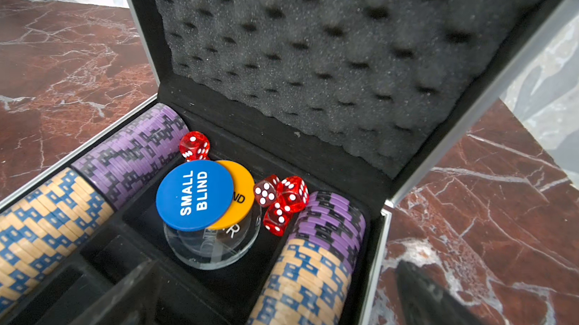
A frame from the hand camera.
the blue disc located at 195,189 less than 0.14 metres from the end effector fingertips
Yes

